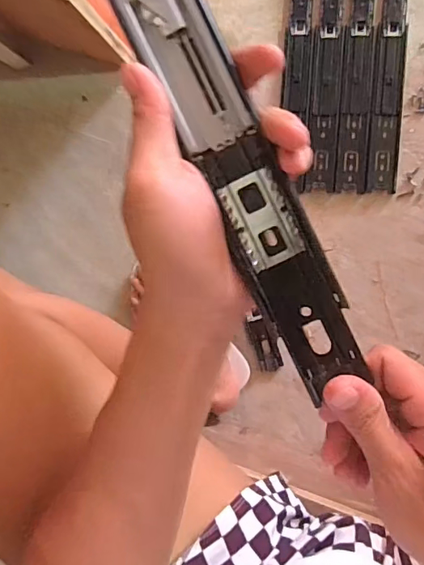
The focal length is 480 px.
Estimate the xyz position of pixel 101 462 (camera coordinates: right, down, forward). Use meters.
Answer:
(-0.063, 0.105, 0.290)

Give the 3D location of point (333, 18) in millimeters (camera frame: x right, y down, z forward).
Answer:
(186, -399, 694)

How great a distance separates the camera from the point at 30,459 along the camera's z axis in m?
0.31

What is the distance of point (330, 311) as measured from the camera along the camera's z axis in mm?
248

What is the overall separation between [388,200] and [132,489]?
55.9 cm

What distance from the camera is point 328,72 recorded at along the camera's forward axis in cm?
70.2

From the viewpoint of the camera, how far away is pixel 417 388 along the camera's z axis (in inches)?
9.25

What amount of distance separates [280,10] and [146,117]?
61.2cm

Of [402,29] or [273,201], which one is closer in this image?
[273,201]

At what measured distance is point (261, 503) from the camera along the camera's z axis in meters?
0.44

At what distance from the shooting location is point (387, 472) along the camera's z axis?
9.26 inches

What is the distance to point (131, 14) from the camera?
0.24 meters

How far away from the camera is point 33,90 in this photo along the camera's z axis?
82.9 centimetres

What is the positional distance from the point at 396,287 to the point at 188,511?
441mm

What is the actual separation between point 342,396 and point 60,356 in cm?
19.8

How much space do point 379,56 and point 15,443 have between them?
68.2 centimetres

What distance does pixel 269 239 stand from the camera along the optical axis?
25.5 centimetres

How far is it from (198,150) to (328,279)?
0.312 feet

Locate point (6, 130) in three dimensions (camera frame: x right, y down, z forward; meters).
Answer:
(-0.349, -0.264, 0.854)

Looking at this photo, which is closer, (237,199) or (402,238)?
(237,199)
